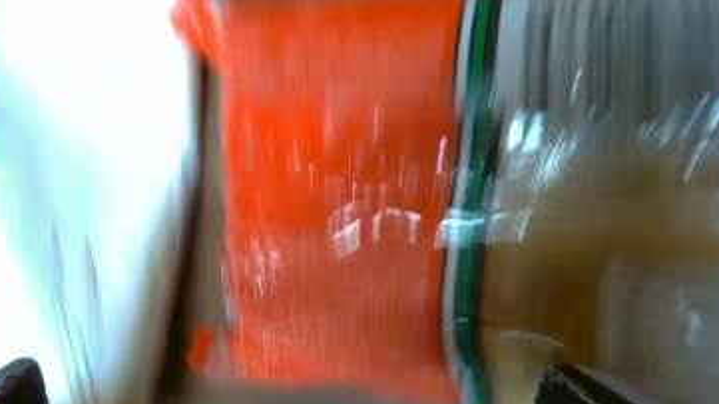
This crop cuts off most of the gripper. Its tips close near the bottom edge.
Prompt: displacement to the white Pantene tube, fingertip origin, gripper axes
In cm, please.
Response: 5.0 centimetres to the left, 3.2 centimetres up and 6.4 centimetres forward

